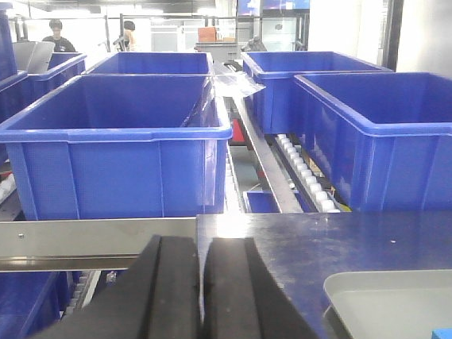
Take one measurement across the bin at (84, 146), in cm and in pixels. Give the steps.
Physical size ~ 31.5 cm
Edges: (7, 148), (226, 144)
Size in the image = sqrt((226 - 7)**2 + (148 - 144)**2) = 219 px
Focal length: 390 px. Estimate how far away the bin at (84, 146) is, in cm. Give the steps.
Distance = focal length * physical size / size in the image = 390 * 31.5 / 219 = 56.1 cm
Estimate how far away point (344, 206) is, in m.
0.667
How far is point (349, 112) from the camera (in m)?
0.625
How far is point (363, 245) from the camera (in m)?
0.495
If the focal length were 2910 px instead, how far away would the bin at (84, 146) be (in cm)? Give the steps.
Distance = focal length * physical size / size in the image = 2910 * 31.5 / 219 = 418.6 cm
